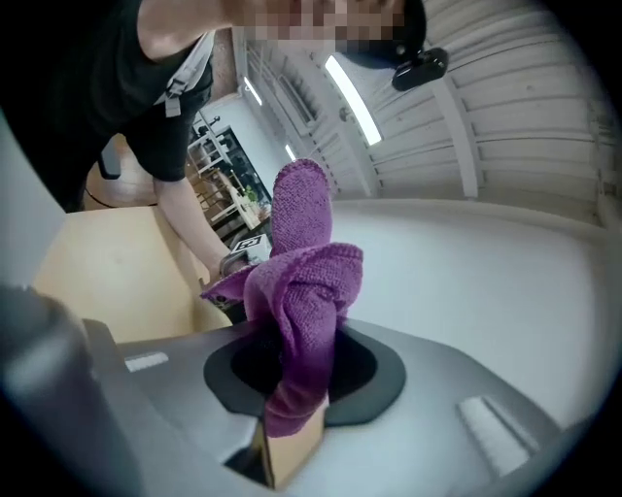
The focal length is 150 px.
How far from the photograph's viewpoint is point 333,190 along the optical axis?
403.7cm

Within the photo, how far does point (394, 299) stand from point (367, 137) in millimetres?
1719

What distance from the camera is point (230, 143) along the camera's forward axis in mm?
3873

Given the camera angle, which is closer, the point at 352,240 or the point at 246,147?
the point at 352,240

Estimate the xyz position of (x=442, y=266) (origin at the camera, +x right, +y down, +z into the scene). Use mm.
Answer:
(977, 161, 859)

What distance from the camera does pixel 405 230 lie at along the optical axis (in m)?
1.44

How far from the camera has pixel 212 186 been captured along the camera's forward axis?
1976mm

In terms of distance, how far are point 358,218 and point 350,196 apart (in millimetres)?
1248

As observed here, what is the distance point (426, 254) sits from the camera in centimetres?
104.3

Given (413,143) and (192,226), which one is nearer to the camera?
(192,226)

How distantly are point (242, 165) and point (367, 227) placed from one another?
4.34 m

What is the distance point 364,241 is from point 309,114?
3113 millimetres

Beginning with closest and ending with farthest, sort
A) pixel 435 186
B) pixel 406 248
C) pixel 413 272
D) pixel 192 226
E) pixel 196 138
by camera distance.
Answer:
pixel 192 226
pixel 413 272
pixel 406 248
pixel 435 186
pixel 196 138

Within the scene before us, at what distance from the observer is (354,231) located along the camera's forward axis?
6.876ft

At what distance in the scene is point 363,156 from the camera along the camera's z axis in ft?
7.62

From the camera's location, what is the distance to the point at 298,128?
10.056 ft

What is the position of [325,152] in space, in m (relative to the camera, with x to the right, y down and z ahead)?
(0.390, -2.288, 3.319)
